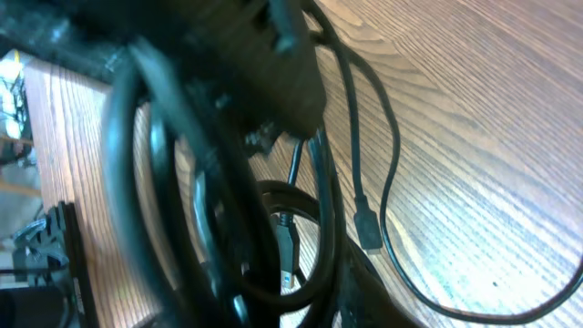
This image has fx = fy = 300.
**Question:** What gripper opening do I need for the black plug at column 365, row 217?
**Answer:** Maybe 0.022 m.

